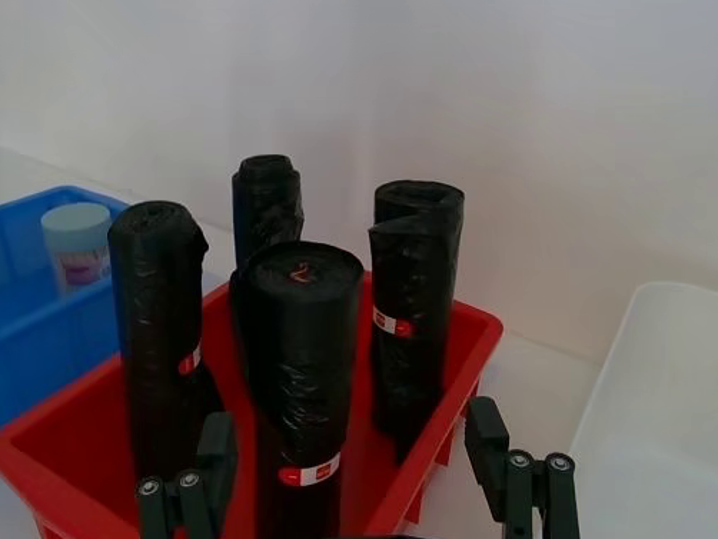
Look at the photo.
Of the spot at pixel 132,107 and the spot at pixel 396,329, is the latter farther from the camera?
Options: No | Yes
No
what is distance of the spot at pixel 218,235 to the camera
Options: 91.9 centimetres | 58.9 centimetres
58.9 centimetres
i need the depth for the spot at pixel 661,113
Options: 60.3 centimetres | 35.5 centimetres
35.5 centimetres
